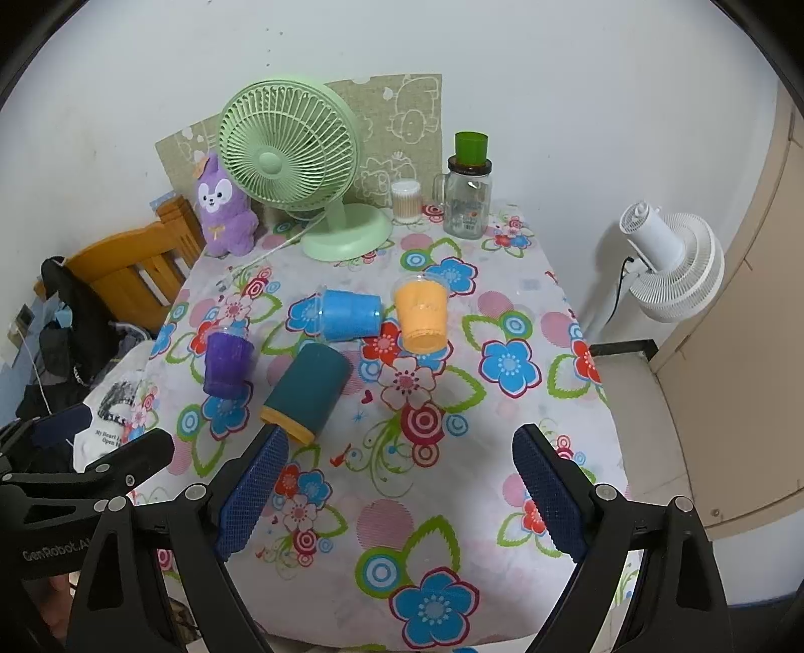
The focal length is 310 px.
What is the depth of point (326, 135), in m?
0.302
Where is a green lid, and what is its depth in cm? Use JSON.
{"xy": [470, 143], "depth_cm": 39.1}
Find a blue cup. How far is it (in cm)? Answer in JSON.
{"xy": [347, 316], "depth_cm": 37.1}
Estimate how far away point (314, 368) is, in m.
0.331
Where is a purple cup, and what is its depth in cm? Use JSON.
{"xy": [230, 352], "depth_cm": 34.8}
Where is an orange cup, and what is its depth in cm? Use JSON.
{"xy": [420, 298], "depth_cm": 36.4}
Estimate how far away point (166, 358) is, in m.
0.423
